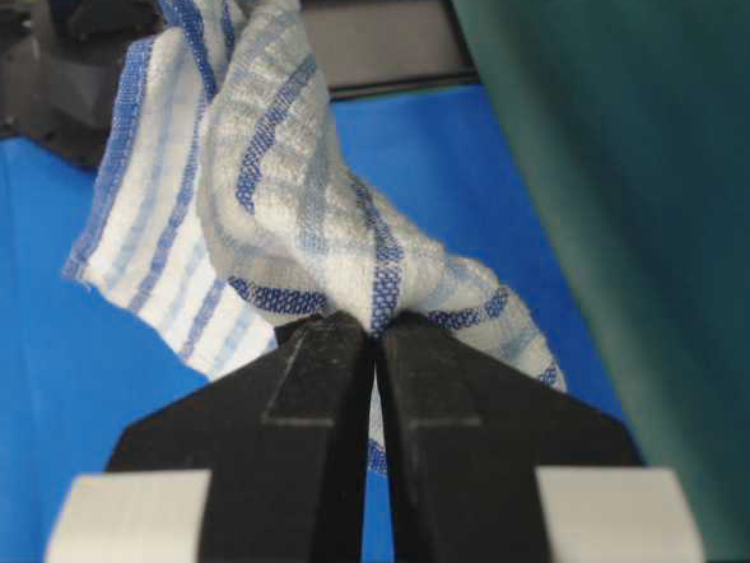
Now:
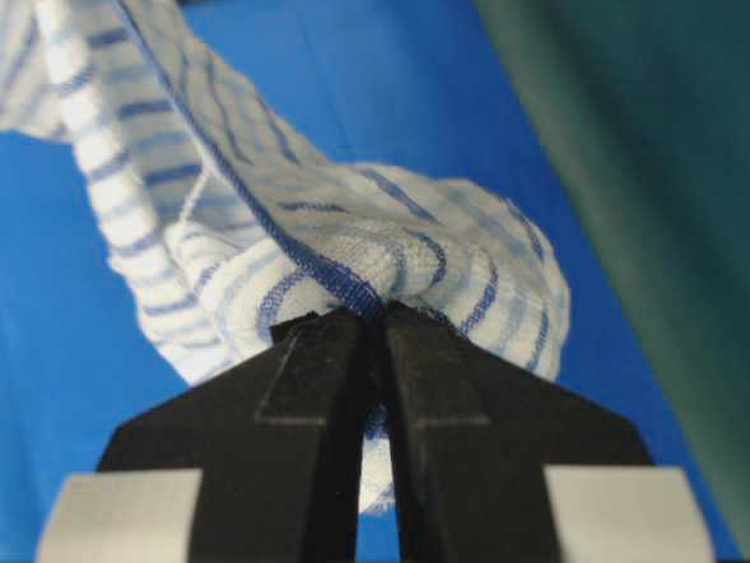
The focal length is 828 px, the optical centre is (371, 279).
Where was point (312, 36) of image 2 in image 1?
[351, 151]
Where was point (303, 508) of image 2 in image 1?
on the gripper
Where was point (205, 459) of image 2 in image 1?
on the gripper
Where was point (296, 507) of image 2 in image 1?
on the gripper
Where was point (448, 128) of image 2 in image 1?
[474, 244]
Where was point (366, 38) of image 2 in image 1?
[400, 156]
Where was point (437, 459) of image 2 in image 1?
on the gripper
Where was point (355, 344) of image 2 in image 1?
on the gripper
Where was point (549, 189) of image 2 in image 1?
[566, 308]
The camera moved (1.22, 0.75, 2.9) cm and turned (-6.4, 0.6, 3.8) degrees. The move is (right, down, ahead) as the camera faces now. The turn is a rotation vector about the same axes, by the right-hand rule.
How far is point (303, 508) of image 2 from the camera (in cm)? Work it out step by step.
In image 1: it moves with the camera, so can't triangulate
Depth by eye ≈ 7.8 cm
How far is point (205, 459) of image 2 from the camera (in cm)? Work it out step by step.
In image 1: it moves with the camera, so can't triangulate
Depth by eye ≈ 8.0 cm
